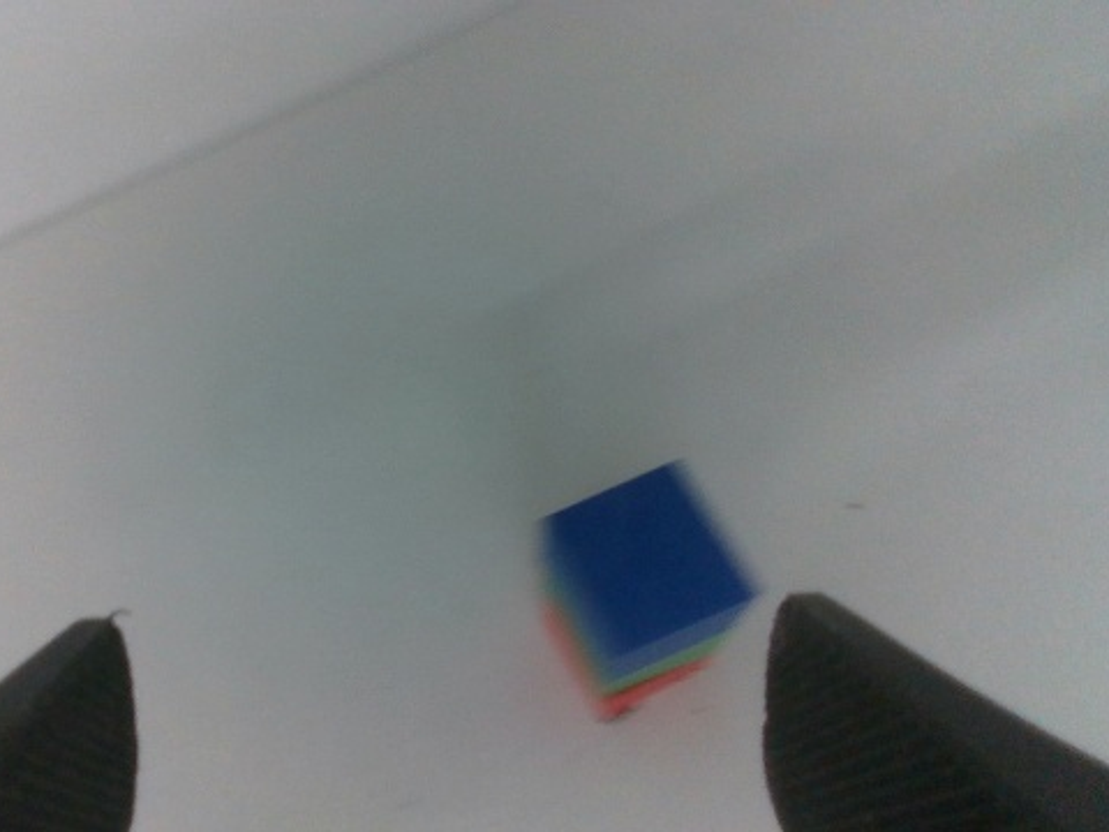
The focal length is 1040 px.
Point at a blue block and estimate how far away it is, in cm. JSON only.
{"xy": [650, 578], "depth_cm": 32.2}
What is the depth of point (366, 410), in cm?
52.2
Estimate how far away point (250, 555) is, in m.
0.50
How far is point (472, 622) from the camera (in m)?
0.48
